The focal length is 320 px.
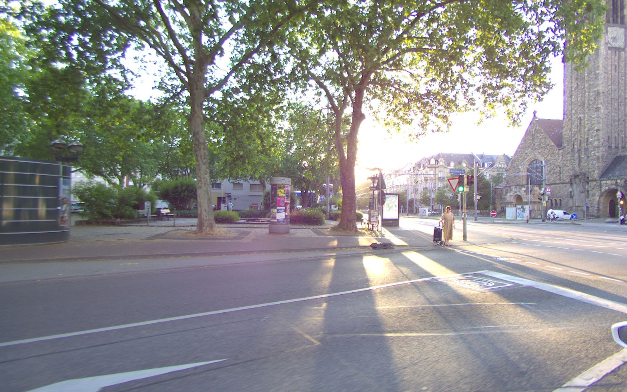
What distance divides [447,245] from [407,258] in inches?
177

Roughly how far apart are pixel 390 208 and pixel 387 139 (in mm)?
5980

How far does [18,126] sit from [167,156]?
33.7 meters

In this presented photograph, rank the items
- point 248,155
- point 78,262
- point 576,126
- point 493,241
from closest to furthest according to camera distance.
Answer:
point 78,262 → point 493,241 → point 248,155 → point 576,126

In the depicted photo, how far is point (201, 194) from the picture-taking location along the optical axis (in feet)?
48.9

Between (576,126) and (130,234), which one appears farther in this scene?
(576,126)

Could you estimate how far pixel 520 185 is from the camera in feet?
219

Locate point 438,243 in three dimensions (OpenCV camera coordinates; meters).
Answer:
(5.26, 1.84, 13.77)

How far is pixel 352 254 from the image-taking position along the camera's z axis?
10.2m

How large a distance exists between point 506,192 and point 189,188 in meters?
66.9

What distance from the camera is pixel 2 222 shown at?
10.0m

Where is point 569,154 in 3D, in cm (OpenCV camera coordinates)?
(4709, -782, 5967)

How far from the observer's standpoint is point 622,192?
165 ft

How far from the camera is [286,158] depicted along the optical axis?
53.6m

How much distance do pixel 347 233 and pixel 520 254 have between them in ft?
26.7

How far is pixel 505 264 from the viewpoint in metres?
8.07

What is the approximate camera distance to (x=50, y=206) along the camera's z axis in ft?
35.8

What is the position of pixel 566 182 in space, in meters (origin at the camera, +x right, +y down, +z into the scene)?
(46.99, -2.95, 60.34)

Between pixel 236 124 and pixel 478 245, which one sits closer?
pixel 478 245

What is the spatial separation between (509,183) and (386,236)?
220 ft

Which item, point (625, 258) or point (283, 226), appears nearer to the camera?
point (625, 258)

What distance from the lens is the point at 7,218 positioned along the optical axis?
10.1 m

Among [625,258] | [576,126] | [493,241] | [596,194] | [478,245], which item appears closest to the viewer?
[625,258]
